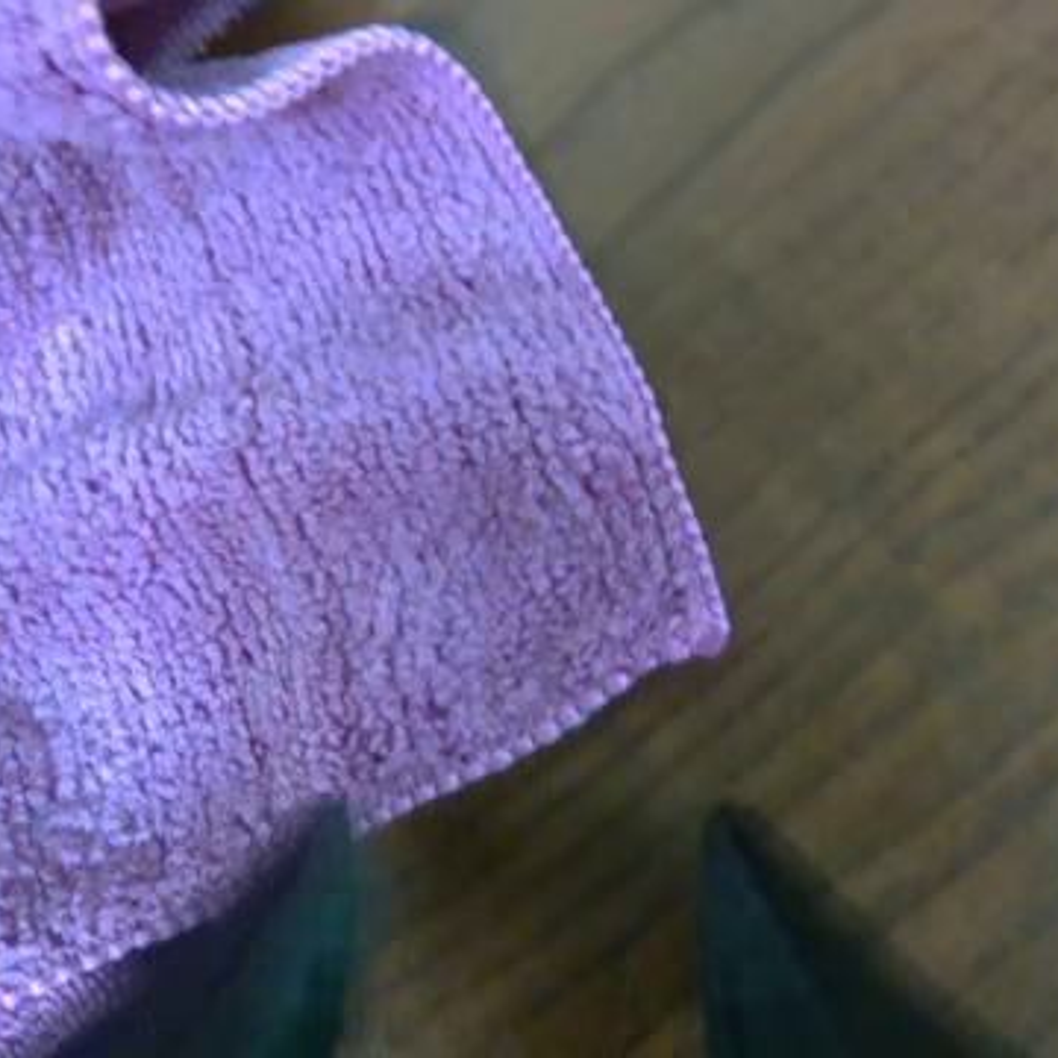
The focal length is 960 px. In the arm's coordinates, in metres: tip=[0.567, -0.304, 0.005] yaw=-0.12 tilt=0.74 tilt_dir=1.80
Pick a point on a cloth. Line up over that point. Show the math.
Cloth: pixel (142, 524)
Where the gripper would land: (548, 867)
Error right in the picture ≈ -0.046 m
Error up in the picture ≈ 0.038 m
Picture right, in the arm's axes = (cos(yaw), sin(yaw)) = (cos(-0.12), sin(-0.12)) = (0.993, -0.120)
Picture up, in the arm's axes = (-sin(yaw), cos(yaw)) = (0.120, 0.993)
Move = error right · picture right + error up · picture up = -0.046 · (0.993, -0.120) + 0.038 · (0.120, 0.993) = (-0.041, 0.043) m
New position = tip + move = (0.567, -0.304) + (-0.041, 0.043) = (0.526, -0.261) m
Length of the move = √((-0.041)² + 0.043²) = 0.059 m
Already lined up (within 0.02 m)? 0.059 ≥ 0.02, so no
